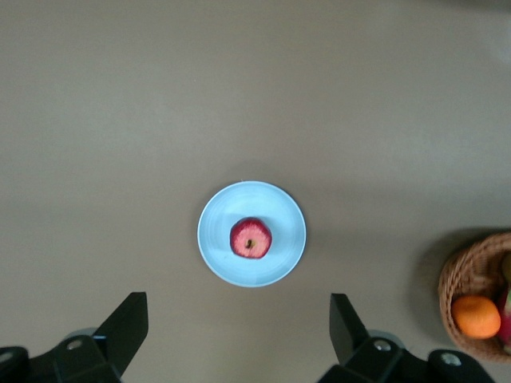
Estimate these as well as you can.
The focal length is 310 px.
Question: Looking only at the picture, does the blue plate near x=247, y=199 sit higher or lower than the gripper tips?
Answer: Higher.

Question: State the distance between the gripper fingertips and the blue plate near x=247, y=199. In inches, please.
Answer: About 17 inches.

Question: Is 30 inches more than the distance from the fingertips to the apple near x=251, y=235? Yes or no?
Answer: yes

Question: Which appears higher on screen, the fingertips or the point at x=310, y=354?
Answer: The fingertips.

